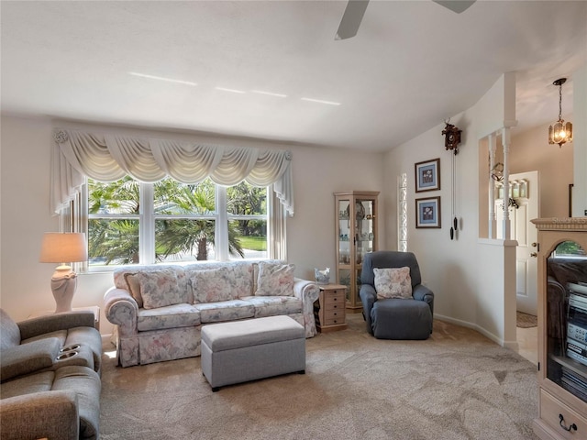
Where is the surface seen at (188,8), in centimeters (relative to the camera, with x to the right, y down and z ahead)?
(-71, -142, 234)

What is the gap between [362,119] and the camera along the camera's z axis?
4.42 meters

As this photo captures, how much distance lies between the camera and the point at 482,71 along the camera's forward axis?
11.3ft

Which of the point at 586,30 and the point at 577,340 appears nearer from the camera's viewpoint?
the point at 577,340

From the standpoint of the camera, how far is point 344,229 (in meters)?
5.28

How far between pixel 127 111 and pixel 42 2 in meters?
1.54

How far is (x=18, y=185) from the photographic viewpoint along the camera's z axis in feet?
12.2

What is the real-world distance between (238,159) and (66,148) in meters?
1.94

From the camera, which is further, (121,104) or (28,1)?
(121,104)

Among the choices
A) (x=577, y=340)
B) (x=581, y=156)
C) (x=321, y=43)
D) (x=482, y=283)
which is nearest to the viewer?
(x=577, y=340)

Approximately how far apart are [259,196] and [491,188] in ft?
9.74

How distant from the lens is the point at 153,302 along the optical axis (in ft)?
11.8

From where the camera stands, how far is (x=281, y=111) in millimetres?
4020

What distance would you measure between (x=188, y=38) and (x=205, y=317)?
8.35ft

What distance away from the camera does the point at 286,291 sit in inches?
166

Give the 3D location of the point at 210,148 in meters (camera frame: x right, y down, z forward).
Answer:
(-1.08, -0.93, 4.50)

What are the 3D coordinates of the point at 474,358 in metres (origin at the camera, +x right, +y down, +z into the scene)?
(1.73, 1.33, 3.31)

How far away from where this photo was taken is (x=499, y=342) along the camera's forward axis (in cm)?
367

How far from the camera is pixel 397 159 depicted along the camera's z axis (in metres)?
5.48

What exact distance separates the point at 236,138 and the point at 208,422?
3463 millimetres

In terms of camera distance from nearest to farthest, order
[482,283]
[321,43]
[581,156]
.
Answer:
[321,43] → [581,156] → [482,283]

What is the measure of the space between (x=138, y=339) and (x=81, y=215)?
5.46ft
